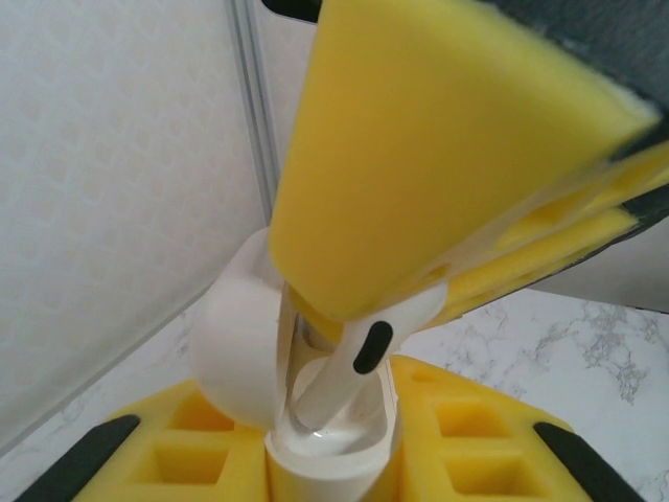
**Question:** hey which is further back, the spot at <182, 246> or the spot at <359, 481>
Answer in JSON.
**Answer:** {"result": "spot at <182, 246>"}

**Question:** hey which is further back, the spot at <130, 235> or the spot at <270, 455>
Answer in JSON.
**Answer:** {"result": "spot at <130, 235>"}

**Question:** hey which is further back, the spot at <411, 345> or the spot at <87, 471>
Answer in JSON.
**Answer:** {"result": "spot at <411, 345>"}

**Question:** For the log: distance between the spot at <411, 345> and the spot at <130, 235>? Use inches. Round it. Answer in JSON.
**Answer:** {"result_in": 17}

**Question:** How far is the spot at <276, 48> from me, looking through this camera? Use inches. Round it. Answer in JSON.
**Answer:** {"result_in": 28}

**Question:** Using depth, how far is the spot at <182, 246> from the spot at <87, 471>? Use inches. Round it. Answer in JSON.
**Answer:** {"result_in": 26}

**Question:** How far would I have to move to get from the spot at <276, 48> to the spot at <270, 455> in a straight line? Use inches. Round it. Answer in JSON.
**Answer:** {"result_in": 30}

